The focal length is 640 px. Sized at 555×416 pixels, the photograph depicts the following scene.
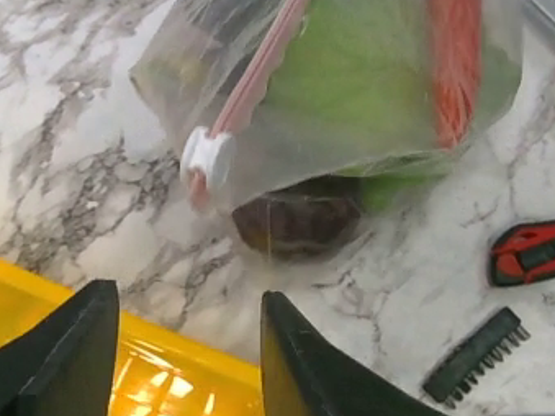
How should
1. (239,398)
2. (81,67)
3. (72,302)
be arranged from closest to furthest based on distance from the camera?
(72,302), (239,398), (81,67)

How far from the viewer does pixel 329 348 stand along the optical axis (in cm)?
10.4

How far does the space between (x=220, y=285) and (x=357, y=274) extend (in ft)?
0.30

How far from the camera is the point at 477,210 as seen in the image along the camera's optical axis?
0.46 m

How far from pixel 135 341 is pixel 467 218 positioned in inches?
9.49

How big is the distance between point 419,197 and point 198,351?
19.5cm

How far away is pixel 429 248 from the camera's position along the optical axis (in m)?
0.45

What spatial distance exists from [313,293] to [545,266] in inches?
5.91

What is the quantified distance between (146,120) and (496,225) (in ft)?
0.84

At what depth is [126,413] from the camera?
402mm

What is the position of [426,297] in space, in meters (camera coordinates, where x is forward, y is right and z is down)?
(0.437, 0.098, 0.060)

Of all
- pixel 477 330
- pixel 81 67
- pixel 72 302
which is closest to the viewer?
pixel 72 302

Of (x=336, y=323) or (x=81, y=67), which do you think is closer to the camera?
(x=336, y=323)

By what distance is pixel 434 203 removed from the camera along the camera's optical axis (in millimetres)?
456

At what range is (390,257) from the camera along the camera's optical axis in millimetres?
444

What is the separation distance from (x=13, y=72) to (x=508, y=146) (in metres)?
0.37

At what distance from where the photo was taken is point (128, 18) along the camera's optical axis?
48.6 cm

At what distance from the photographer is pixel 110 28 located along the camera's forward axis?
0.48 m

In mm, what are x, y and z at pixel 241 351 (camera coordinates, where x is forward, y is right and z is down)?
(420, -24, 94)

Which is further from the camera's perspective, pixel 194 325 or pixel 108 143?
pixel 108 143

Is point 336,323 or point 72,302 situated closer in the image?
point 72,302

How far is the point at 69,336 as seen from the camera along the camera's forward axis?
0.10 metres

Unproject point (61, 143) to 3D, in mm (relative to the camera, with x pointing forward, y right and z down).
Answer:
(454, -157, -47)
